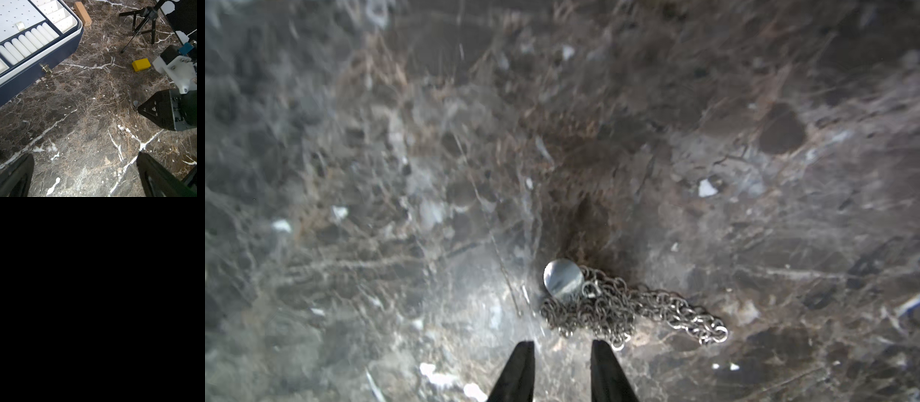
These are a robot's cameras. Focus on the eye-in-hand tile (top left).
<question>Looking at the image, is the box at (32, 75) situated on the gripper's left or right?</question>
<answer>Left</answer>
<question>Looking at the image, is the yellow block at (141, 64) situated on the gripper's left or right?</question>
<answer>Right</answer>
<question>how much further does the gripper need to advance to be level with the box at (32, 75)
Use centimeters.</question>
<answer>About 14 cm</answer>
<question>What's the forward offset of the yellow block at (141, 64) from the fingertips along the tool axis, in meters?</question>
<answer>About 0.29 m</answer>
